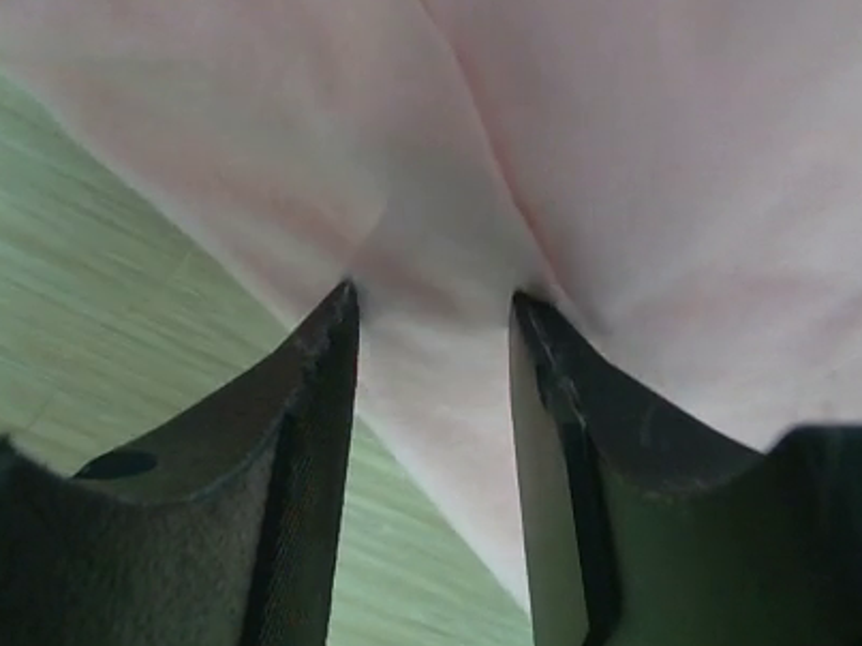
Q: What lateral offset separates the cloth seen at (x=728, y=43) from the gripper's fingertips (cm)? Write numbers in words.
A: right: five centimetres
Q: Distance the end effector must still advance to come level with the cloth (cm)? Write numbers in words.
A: two centimetres
